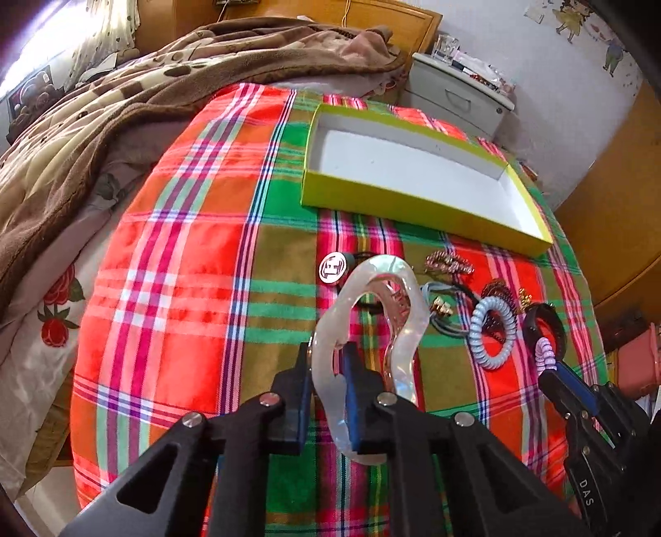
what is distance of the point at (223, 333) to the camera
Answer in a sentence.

The point at (223, 333) has a depth from the camera of 13.7 cm.

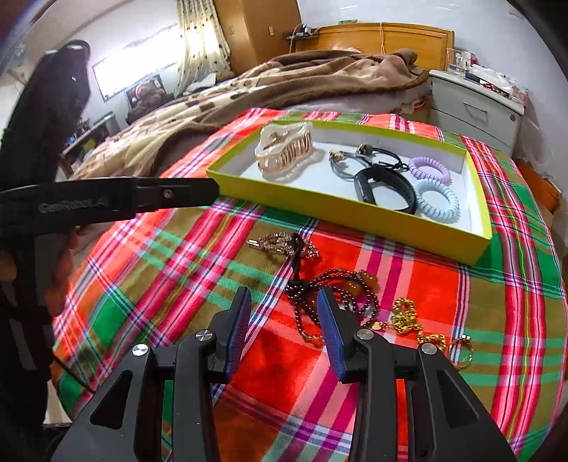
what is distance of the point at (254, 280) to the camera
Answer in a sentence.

The point at (254, 280) has a depth from the camera of 16.2 cm.

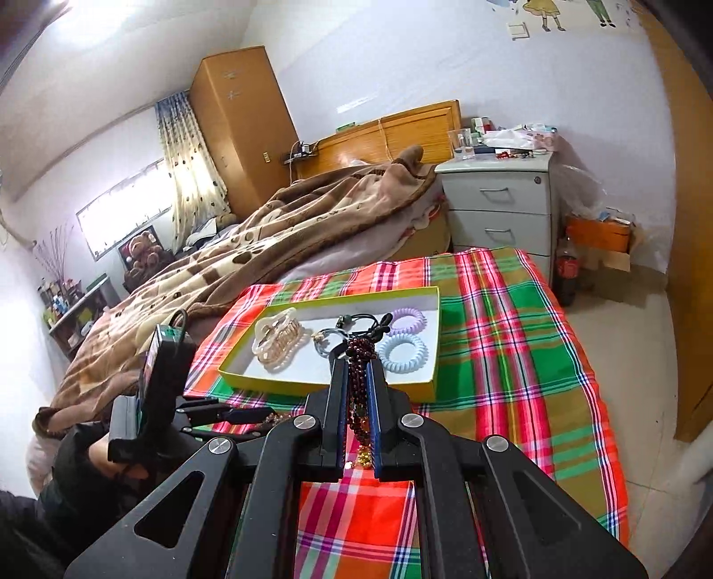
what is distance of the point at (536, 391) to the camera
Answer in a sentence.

The point at (536, 391) has a depth from the camera of 20.2 cm.

